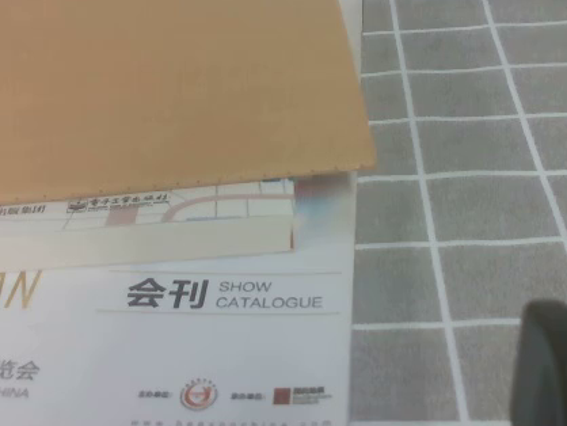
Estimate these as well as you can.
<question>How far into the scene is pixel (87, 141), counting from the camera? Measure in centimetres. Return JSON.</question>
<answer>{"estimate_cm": 31.3}</answer>
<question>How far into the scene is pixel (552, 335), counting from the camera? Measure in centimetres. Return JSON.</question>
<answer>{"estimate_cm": 10.3}</answer>
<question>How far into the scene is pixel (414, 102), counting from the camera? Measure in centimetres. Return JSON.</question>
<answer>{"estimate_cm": 38.2}</answer>
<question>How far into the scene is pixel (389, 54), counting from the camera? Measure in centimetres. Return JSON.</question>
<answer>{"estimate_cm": 41.4}</answer>
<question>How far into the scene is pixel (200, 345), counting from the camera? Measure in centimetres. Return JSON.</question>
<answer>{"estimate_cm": 27.0}</answer>
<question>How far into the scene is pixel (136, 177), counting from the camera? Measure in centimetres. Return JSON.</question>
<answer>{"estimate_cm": 30.0}</answer>
